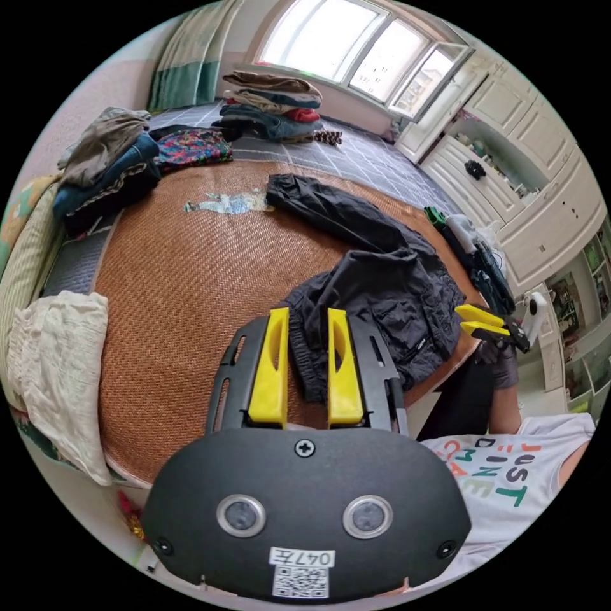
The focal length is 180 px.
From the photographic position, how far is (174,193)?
0.277 m

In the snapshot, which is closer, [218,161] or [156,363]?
[156,363]

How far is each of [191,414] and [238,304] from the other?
0.505 feet

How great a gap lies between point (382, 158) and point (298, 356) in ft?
5.662

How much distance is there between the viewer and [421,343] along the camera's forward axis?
0.321m

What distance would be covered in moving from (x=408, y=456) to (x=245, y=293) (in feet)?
0.812

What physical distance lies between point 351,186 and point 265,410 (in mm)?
730

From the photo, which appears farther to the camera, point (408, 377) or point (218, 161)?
point (218, 161)

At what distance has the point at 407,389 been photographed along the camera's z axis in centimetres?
27.5

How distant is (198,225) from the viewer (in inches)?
10.49

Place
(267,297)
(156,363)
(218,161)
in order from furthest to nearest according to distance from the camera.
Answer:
(218,161), (267,297), (156,363)

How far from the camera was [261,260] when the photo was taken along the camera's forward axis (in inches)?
11.11

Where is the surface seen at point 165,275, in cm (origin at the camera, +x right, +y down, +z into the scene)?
(-21.1, -5.0, 21.3)

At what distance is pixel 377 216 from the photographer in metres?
0.400

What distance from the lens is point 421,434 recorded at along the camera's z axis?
0.454m

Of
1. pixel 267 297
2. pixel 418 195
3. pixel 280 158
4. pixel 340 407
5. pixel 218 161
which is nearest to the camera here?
pixel 340 407

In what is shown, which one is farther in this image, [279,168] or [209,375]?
[279,168]

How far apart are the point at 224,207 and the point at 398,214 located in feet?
2.195

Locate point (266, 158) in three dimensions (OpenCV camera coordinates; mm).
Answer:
(-135, -489, 450)

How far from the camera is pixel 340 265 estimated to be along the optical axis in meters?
0.287

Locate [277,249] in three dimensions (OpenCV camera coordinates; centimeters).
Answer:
(-5.5, -10.6, 30.6)

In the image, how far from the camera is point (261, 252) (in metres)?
0.290

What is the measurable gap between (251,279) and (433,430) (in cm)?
67.2
